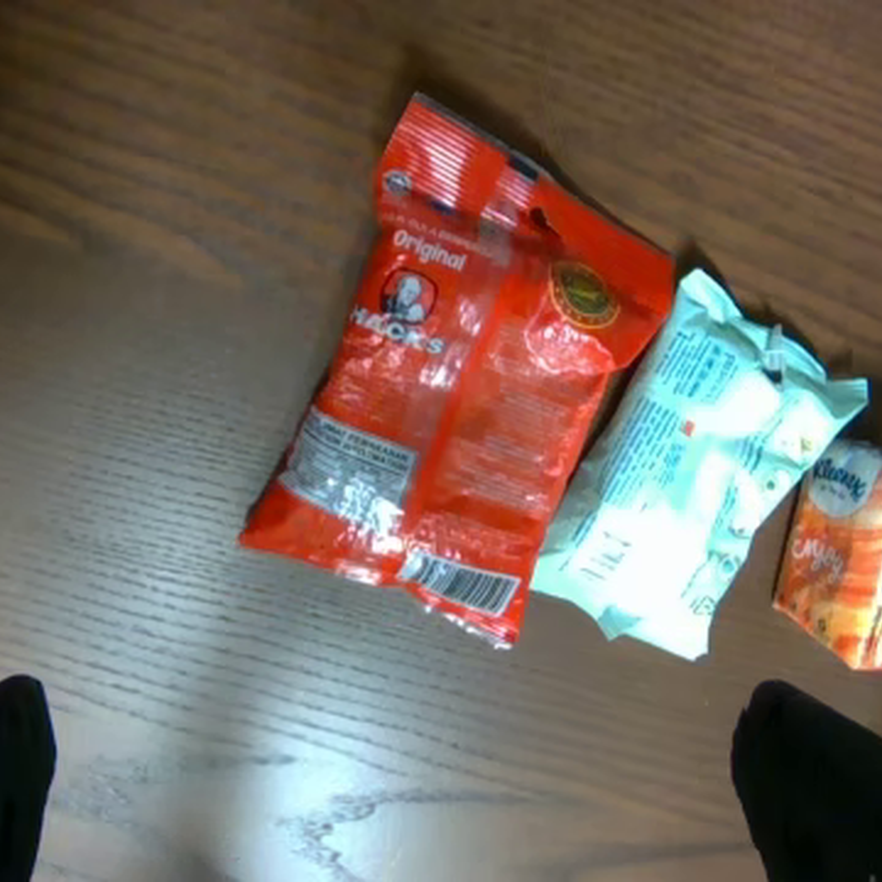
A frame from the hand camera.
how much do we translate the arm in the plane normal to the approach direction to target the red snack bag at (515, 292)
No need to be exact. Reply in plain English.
You'd go 42 mm to the right and 2 mm up.
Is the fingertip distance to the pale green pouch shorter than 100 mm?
no
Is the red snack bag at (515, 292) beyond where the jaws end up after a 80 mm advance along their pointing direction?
yes
